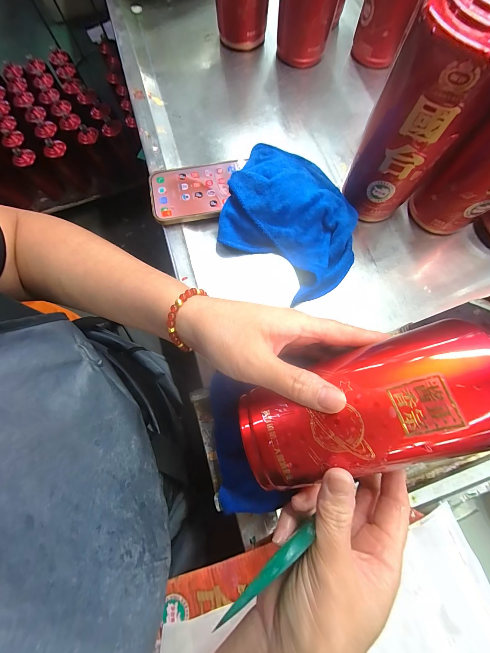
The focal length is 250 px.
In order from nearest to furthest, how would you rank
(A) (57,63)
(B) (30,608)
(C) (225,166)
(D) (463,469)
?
(B) (30,608) → (D) (463,469) → (C) (225,166) → (A) (57,63)

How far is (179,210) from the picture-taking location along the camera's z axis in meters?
0.31

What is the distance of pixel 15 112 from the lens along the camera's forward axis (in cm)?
86.8

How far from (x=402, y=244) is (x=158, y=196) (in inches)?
12.10

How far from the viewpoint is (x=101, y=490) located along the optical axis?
0.19 metres

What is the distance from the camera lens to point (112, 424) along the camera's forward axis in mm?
206

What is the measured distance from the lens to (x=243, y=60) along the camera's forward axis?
38.3 centimetres

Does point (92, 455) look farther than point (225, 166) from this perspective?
No

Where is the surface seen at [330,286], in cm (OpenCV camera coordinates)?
(9.9, -4.6, 29.0)

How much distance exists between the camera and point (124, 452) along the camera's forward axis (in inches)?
8.31

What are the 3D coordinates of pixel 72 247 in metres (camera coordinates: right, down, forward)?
(-0.159, -0.073, 0.230)

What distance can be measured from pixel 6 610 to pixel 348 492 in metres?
0.18

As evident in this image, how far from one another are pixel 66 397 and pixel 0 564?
8.9cm

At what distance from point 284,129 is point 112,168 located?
33.05 inches

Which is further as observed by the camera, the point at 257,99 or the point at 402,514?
the point at 257,99

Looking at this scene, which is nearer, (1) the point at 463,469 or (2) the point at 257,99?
(1) the point at 463,469

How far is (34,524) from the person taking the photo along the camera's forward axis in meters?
0.14

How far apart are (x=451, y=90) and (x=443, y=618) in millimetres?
407

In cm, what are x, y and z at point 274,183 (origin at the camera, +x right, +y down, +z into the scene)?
(3.1, -15.1, 26.4)

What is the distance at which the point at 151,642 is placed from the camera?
16.7 cm

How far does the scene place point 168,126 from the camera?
14.00 inches

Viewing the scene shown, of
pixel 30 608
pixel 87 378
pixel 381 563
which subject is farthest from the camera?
pixel 87 378

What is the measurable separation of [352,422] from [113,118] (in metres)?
1.19
